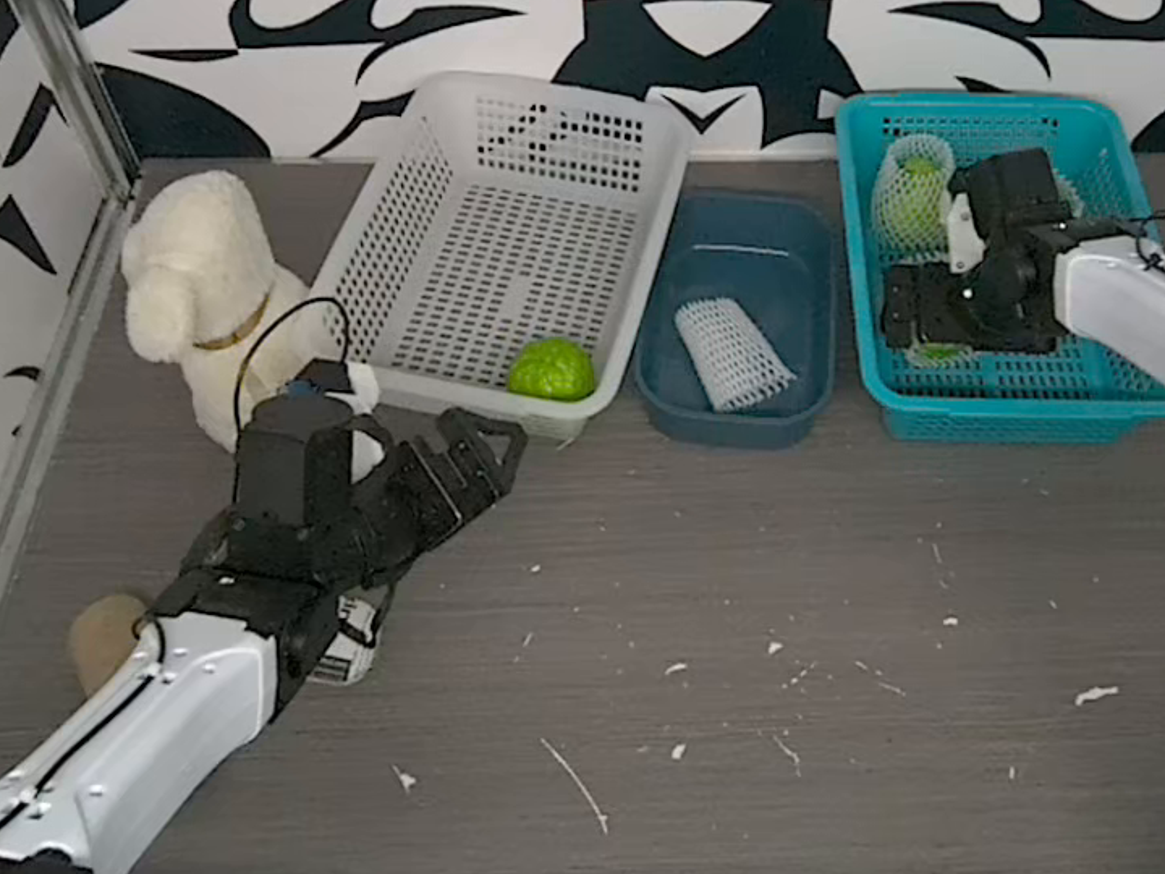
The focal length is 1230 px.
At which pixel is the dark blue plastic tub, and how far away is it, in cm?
(777, 254), 115.3 cm
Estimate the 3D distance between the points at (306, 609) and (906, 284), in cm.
54.8
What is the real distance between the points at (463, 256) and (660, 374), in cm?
22.9
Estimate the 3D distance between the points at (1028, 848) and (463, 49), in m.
0.813
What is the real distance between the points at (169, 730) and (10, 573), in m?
0.552
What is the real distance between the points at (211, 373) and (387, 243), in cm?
19.9
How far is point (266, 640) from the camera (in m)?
0.608
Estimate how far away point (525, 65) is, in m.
1.178
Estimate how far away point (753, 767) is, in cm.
86.7
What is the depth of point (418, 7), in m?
1.128
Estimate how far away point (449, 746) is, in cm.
87.5
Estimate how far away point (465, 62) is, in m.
1.171
